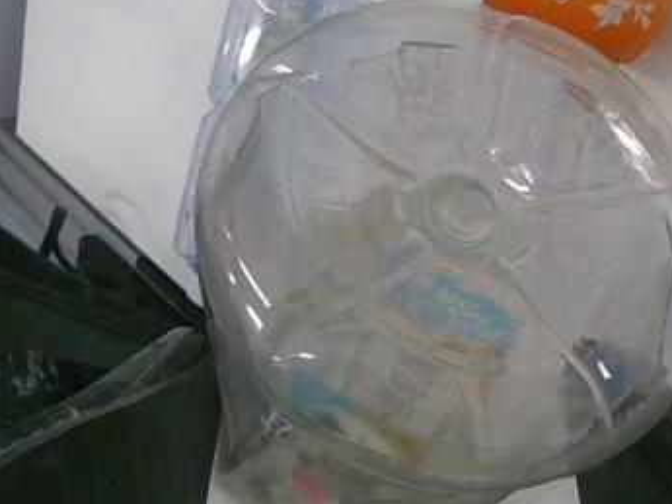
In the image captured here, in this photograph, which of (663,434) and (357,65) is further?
(357,65)

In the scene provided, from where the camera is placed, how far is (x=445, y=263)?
0.109m

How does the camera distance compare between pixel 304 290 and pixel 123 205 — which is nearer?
pixel 304 290

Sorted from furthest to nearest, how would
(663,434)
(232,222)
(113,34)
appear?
(113,34) > (232,222) > (663,434)

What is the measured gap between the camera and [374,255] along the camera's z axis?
0.110m

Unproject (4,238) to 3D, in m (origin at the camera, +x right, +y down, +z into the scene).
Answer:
(-0.083, -0.004, 0.221)

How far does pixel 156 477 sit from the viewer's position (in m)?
0.109

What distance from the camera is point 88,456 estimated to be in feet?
0.294

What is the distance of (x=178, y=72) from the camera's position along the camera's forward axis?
52.1 centimetres

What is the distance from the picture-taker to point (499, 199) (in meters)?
0.115

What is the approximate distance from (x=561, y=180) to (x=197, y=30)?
1.356ft

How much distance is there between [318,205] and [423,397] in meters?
0.030

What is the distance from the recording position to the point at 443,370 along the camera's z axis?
103 mm

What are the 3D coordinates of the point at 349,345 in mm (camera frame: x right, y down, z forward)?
(2, 12, 106)

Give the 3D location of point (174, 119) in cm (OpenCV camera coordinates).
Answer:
(-9.9, -8.2, 53.0)

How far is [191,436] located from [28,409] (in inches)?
14.47

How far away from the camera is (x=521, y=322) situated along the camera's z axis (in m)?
0.107

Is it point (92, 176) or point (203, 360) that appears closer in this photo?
point (203, 360)

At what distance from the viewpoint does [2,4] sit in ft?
2.310

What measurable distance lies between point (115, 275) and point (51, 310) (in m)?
0.390

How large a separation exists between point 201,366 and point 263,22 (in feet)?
0.908

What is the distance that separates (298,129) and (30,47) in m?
0.618

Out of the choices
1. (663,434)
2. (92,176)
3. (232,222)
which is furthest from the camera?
(92,176)
